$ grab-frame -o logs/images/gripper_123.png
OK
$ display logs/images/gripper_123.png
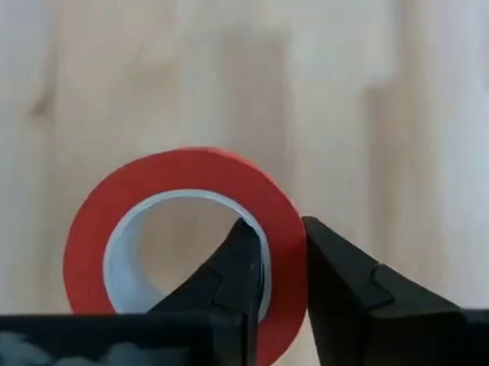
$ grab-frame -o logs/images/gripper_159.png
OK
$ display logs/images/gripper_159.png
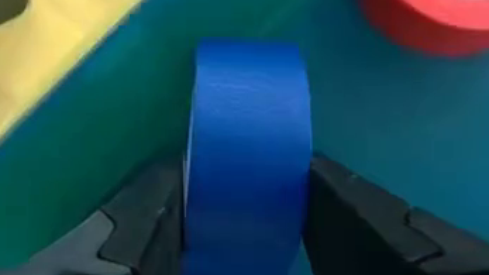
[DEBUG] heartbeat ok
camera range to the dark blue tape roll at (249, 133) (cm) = 10
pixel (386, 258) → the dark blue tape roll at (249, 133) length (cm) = 4
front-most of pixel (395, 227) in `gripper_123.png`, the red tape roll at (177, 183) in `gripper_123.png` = red tape roll at (177, 183) in `gripper_123.png`
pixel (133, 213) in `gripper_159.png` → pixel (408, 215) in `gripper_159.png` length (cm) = 4
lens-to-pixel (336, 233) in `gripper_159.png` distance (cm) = 9
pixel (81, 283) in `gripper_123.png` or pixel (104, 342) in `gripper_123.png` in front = pixel (104, 342) in `gripper_123.png`
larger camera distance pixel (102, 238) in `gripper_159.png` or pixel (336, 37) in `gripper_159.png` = pixel (336, 37) in `gripper_159.png`
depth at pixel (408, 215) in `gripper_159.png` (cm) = 8
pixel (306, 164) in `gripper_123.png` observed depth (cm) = 14
